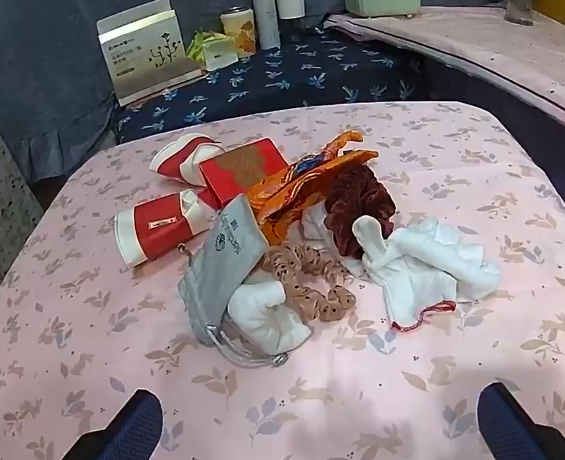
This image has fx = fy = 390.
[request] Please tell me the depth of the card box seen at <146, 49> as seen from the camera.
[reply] about 0.902 metres
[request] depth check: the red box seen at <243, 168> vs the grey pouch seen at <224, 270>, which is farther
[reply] the red box
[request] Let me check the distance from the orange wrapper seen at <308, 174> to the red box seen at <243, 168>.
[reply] about 0.119 metres
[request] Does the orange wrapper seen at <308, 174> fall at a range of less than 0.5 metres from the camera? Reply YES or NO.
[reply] YES
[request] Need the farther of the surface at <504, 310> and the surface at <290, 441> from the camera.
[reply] the surface at <504, 310>
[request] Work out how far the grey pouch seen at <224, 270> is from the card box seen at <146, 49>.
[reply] about 0.875 metres
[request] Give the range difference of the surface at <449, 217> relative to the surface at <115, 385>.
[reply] about 0.077 metres
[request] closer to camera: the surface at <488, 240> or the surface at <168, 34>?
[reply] the surface at <488, 240>
